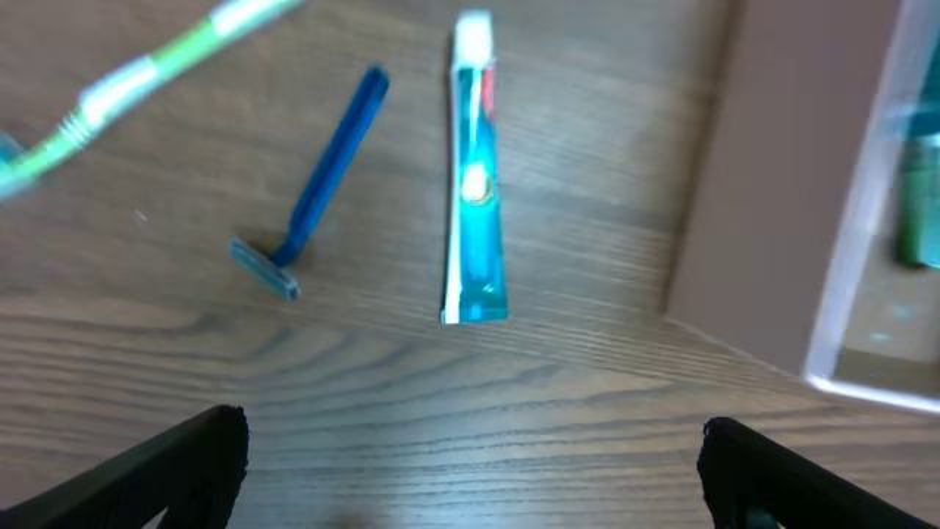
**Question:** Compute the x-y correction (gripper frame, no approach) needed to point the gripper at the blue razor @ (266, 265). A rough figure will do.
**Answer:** 95 mm to the left / 25 mm down

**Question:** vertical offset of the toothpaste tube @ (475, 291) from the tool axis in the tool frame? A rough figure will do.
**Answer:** 44 mm down

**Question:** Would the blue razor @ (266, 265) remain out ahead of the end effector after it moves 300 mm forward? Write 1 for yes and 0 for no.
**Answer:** 0

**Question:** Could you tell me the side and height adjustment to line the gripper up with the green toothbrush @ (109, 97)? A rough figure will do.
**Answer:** 163 mm to the left / 47 mm up

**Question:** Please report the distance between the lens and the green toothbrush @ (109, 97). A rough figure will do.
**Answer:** 214 mm

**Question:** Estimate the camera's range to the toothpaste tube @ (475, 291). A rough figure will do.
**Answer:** 238 mm

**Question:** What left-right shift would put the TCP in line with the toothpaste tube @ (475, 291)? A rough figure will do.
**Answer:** 2 mm to the right

